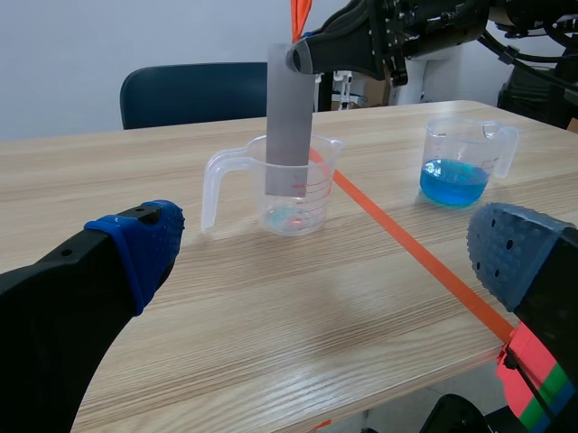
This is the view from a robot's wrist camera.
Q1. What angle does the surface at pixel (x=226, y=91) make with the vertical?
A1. 38°

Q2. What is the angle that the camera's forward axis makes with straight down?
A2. 58°

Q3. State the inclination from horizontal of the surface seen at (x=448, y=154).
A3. 90°

